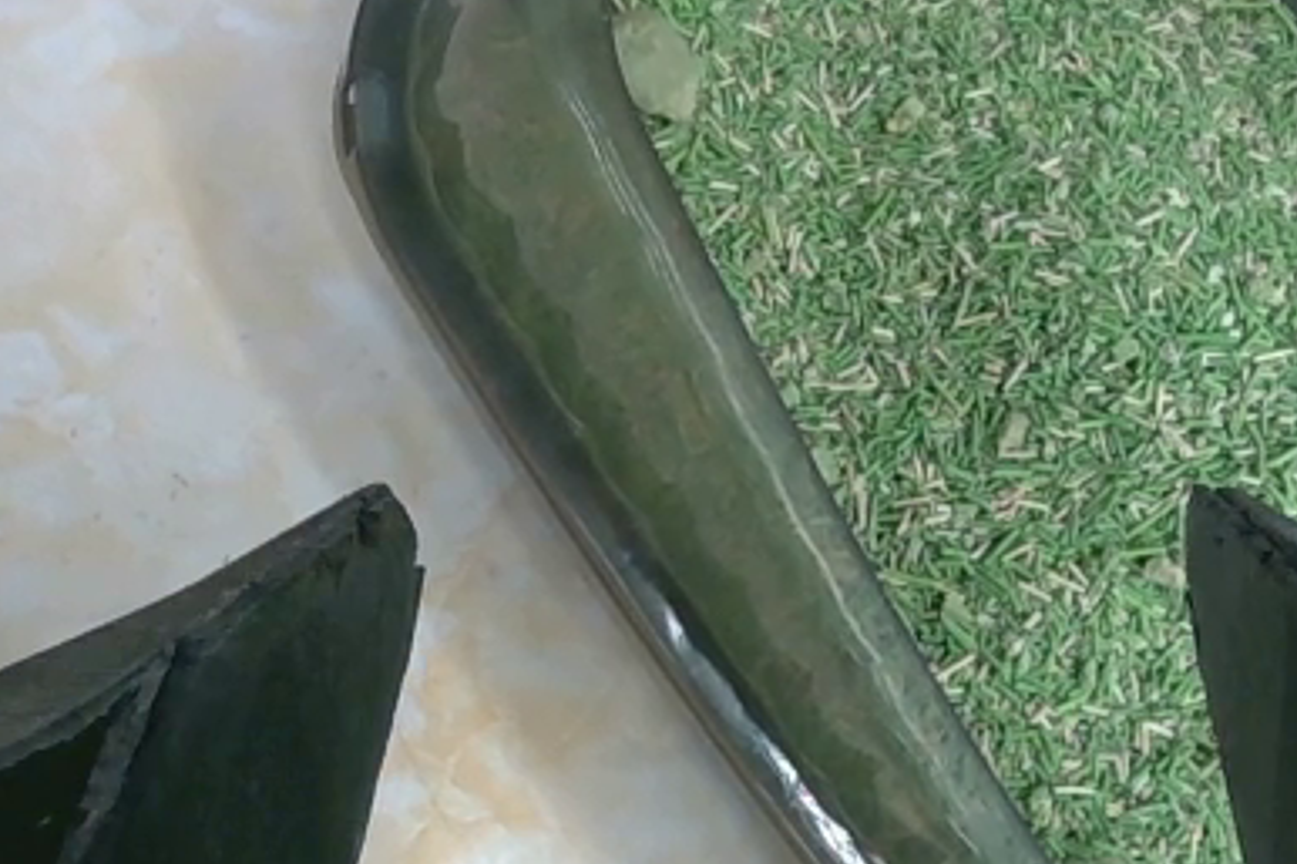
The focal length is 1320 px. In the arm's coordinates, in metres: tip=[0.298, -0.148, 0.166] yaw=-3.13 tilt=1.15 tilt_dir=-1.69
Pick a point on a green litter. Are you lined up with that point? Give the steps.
Green litter: at (1070, 243)
Going straight down, the gripper lands at: (660, 588)
Error right in the picture ≈ 0.102 m
Error up in the picture ≈ 0.086 m
Picture right, in the arm's axes = (cos(yaw), sin(yaw)) = (cos(-3.13), sin(-3.13)) = (-1.000, -0.012)
Picture up, in the arm's axes = (-sin(yaw), cos(yaw)) = (0.012, -1.000)
Move = error right · picture right + error up · picture up = 0.102 · (-1.000, -0.012) + 0.086 · (0.012, -1.000) = (-0.101, -0.087) m
Target = tip + move = (0.298, -0.148) + (-0.101, -0.087) = (0.197, -0.235) m
Length of the move = √((-0.101)² + (-0.087)²) = 0.133 m
Lined up (within 0.02 m)? 0.133 ≥ 0.02, so no
